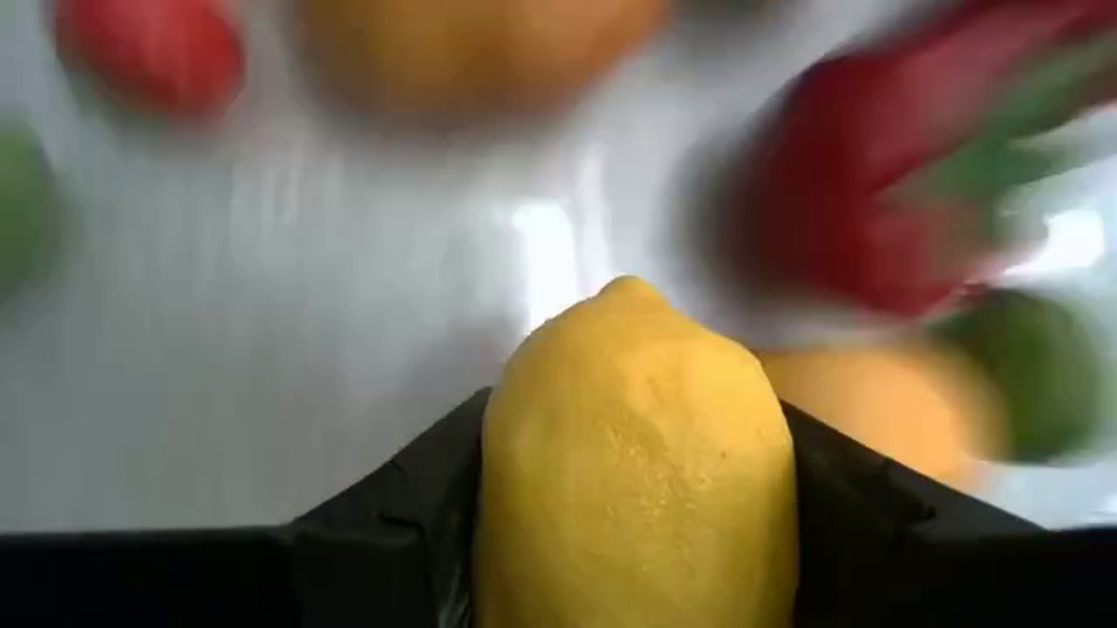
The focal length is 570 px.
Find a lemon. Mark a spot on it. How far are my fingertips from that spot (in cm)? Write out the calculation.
Where the fingertips would meet: pixel (619, 414), depth ~ 10.9 cm
Lemon: pixel (637, 532), depth ~ 6.8 cm
Ahead = object depth - fingertip depth = 6.8 - 10.9 = -4.1 cm
Right of the fingertips ~ -0.2 cm
Down from the fingertips ~ 0.7 cm
Distance = sqrt(ahead**2 + right**2 + down**2) = sqrt((-4.1)**2 + (-0.2)**2 + 0.7**2) = 4.2 cm
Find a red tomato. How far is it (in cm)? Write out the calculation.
Location: (157, 46)
Edge pixels: (70, 58), (241, 58)
Size in the image = 241 - 70 = 171 px
Actual size ~ 3.7 cm
Depth = focal length * actual size / size in the image = 570 * 3.7 / 171 = 12.3 cm
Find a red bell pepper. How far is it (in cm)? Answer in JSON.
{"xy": [910, 112], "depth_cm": 14.0}
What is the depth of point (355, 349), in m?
0.15
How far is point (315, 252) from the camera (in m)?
0.15
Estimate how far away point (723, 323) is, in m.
0.18
